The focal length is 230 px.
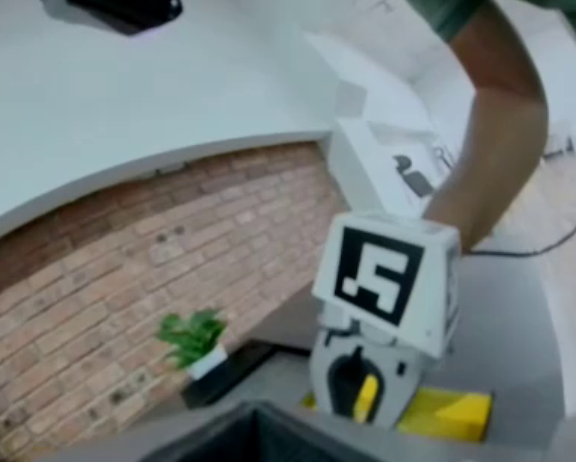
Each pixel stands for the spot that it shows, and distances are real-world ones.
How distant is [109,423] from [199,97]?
1.113 m

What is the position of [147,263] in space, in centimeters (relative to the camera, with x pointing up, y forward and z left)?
(-8.1, 58.9, 41.6)

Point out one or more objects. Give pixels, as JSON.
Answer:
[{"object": "box", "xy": [451, 414]}]

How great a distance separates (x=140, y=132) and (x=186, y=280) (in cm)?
47.6

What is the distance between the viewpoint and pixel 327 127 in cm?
128.2

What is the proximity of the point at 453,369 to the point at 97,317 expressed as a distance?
766 millimetres

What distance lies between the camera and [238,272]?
77.8cm

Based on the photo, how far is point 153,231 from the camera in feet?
2.082

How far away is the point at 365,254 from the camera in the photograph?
0.131 metres

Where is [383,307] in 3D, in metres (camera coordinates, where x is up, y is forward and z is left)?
(-0.042, 0.124, -0.057)

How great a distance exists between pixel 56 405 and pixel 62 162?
63.9 cm

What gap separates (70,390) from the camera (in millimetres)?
318

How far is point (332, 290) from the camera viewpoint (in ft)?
0.485

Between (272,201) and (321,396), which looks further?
(272,201)

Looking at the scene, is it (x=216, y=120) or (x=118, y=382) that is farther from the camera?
(x=216, y=120)

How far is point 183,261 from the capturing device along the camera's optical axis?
0.663 m

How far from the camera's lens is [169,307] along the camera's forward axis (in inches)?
23.00

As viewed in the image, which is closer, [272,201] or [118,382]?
[118,382]
